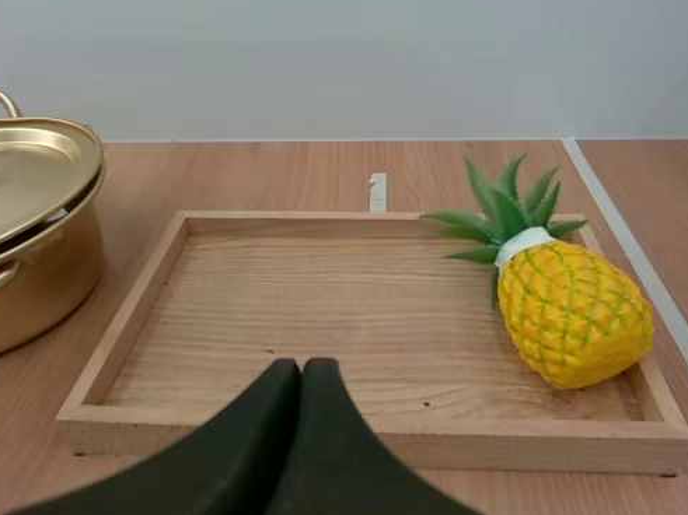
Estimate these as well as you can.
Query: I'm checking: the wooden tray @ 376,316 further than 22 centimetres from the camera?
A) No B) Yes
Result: B
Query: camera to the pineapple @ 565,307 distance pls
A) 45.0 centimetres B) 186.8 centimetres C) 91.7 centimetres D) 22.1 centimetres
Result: D
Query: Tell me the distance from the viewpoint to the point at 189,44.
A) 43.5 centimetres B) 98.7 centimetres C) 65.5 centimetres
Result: A
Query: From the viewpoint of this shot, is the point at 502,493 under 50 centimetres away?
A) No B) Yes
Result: B
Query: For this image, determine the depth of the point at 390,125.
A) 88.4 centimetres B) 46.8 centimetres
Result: B
